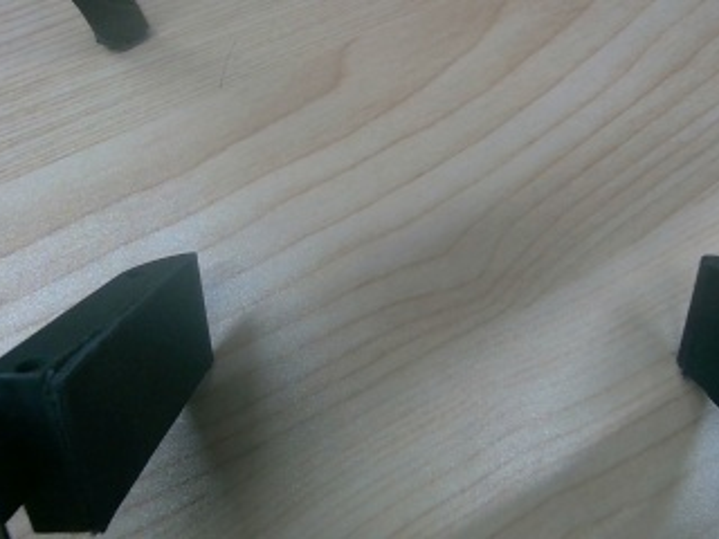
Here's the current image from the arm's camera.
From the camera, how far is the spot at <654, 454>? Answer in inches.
4.5 inches
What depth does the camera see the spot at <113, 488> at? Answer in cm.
7.3 centimeters
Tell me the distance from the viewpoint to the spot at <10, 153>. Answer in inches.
6.3 inches
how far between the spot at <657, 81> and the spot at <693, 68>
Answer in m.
0.014 meters
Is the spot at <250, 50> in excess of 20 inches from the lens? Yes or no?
no
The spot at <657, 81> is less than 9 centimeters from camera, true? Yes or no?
no
